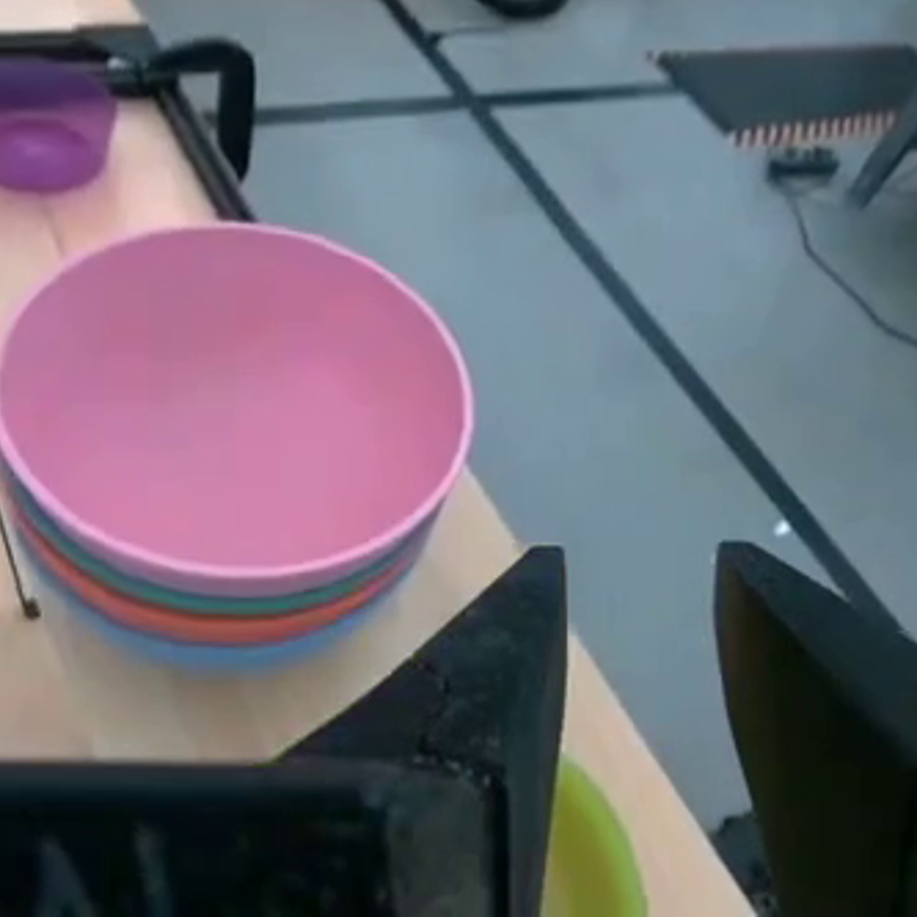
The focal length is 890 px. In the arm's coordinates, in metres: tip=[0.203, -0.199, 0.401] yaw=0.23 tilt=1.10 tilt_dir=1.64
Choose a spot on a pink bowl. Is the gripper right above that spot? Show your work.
Pink bowl: at (229, 392)
Spot straight below the gripper: below the picture
Gap right in the picture ~ -0.081 m
Gap up in the picture ~ 0.176 m
Picture right, in the arm's axes = (cos(yaw), sin(yaw)) = (cos(0.23), sin(0.23)) = (0.974, 0.228)
Picture up, in the arm's axes = (-sin(yaw), cos(yaw)) = (-0.228, 0.974)
Move = gap right * picture right + gap up * picture up = -0.081 * (0.974, 0.228) + 0.176 * (-0.228, 0.974) = (-0.119, 0.153) m
Target = tip + move = (0.203, -0.199) + (-0.119, 0.153) = (0.084, -0.046) m
Distance to move = sqrt((-0.119)**2 + 0.153**2) = 0.194 m
Lined up (within 0.02 m)? 0.194 >= 0.02, so no
